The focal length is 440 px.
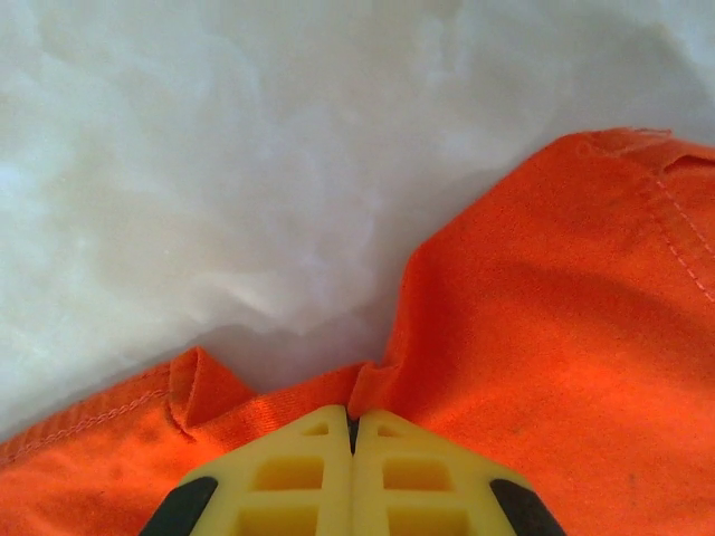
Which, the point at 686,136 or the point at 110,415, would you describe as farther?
the point at 110,415

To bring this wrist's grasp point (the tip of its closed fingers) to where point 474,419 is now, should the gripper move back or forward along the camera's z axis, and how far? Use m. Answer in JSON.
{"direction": "forward", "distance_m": 0.020}

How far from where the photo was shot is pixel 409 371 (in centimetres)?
11.0

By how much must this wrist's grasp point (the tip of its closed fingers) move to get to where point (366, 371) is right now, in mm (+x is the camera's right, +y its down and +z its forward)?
(3, -10, 14)

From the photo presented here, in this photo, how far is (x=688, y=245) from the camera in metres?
0.100

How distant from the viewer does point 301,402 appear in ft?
0.355

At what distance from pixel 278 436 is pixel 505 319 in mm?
62

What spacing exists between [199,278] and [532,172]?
0.276ft

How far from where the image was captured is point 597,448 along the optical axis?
0.379 feet

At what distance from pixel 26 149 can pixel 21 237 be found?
0.022 m

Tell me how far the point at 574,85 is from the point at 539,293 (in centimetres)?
4.8

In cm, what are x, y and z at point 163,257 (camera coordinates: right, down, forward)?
(-4.7, -0.4, 11.0)

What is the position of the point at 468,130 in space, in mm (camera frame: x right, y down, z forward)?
(27, -32, 100)

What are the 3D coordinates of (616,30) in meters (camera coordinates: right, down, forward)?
(0.057, -0.052, 0.094)

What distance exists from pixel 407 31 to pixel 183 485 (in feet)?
0.318

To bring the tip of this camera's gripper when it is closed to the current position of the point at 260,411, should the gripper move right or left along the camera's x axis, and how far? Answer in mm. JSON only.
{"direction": "left", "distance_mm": 23}

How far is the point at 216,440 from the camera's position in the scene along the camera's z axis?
0.112 metres

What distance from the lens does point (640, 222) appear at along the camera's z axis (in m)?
0.102

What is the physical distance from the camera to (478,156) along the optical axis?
101 millimetres

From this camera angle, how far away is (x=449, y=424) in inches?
4.48

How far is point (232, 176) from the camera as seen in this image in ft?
0.343

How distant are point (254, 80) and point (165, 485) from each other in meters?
0.110

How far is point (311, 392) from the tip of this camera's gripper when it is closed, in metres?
0.018
